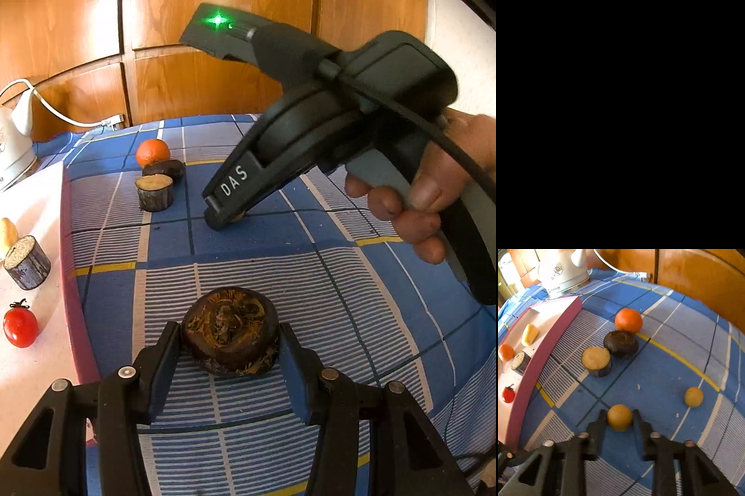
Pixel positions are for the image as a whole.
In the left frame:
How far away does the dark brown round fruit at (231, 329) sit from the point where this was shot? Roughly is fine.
10 cm
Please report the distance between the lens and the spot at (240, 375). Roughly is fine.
10 cm
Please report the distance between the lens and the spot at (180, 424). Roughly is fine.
9 cm
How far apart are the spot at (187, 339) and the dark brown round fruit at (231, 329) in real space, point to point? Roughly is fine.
2 cm
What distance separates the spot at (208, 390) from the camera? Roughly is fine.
10 cm
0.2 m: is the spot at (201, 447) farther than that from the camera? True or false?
False
